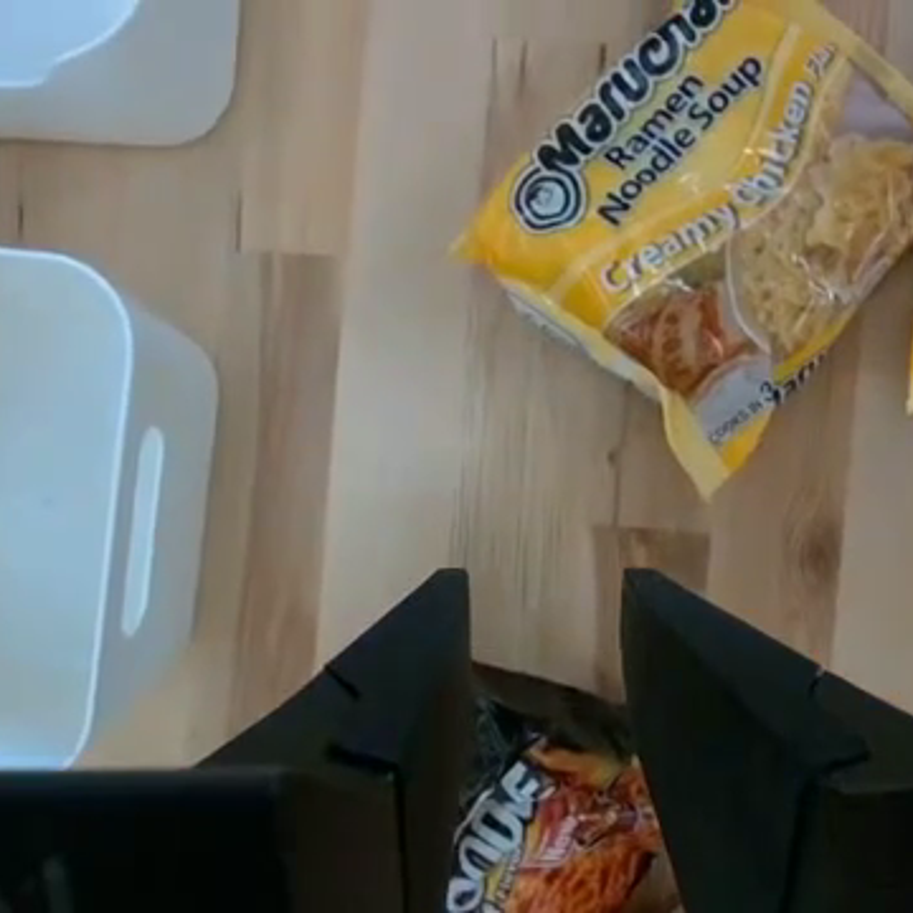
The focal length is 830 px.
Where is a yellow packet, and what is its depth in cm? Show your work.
Position in the image: (688, 237)
Opposite edges: (588, 353), (881, 60)
Apparent size = √((881 − 588)² + (353 − 60)²) = 414 px
Actual size ≈ 12.8 cm
Distance = focal length × actual size ÷ apparent size = 830 × 12.8 ÷ 414 = 25.7 cm
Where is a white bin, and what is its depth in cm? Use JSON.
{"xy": [57, 531], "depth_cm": 28.6}
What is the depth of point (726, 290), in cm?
23.9
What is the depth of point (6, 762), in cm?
21.4
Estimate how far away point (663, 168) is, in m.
0.246
